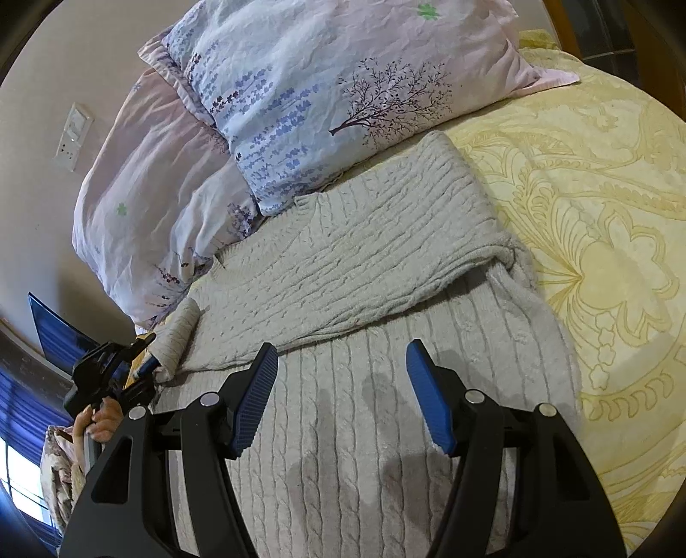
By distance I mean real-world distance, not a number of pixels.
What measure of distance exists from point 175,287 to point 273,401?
36.8cm

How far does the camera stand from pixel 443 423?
0.221 feet

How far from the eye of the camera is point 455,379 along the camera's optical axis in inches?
3.27

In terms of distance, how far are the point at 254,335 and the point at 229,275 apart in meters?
0.15

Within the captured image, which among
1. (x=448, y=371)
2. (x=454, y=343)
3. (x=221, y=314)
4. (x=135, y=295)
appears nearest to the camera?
(x=448, y=371)

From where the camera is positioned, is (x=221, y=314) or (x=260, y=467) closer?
(x=260, y=467)

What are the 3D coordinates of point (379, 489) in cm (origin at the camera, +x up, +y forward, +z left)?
(-10.6, 10.1, -1.8)

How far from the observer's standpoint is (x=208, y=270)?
0.41 meters

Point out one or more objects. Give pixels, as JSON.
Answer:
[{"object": "yellow patterned bedspread", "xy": [600, 241]}, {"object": "cream cable-knit sweater", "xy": [356, 266]}]

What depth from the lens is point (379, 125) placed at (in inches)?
9.28

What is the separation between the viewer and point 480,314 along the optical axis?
0.12 metres

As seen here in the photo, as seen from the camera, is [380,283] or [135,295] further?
[135,295]

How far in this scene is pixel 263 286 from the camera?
0.863 ft

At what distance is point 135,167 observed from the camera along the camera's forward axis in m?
0.28

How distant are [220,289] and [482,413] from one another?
1.139ft

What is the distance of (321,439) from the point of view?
0.14 meters

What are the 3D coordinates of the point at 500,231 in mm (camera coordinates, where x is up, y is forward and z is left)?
(24, 117, -81)

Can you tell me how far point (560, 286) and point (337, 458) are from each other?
15.4 cm
